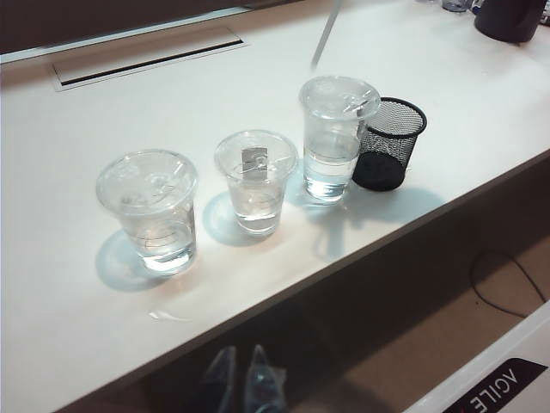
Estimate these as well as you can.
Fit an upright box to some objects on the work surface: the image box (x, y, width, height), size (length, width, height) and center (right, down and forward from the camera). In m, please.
- clear plastic cup: [96, 150, 102, 125], [0.088, 0.078, 0.129], [-0.128, 0.017, 0.436] m
- clear plastic cup: [215, 130, 82, 106], [0.089, 0.078, 0.111], [-0.022, -0.023, 0.487] m

